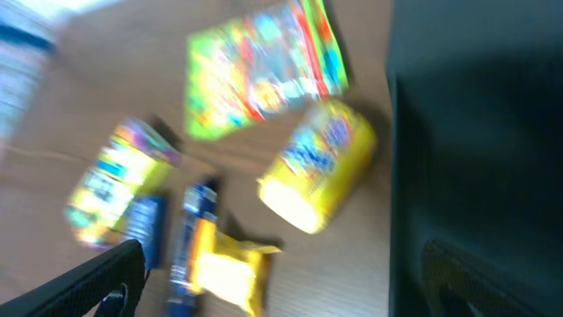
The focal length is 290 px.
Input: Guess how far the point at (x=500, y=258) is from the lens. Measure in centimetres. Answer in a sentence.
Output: In this image, the depth of the point at (x=500, y=258) is roughly 18.6 centimetres.
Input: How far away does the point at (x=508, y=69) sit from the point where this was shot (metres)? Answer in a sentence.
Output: The point at (x=508, y=69) appears at a camera distance of 0.162 metres.
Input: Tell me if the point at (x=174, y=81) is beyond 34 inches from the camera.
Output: nope
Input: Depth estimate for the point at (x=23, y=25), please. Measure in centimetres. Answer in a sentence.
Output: The point at (x=23, y=25) lies at roughly 63.5 centimetres from the camera.
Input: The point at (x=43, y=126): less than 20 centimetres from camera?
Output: nope
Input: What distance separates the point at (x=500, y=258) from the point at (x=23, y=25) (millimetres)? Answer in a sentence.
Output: The vector from the point at (x=500, y=258) to the point at (x=23, y=25) has a length of 922 millimetres.
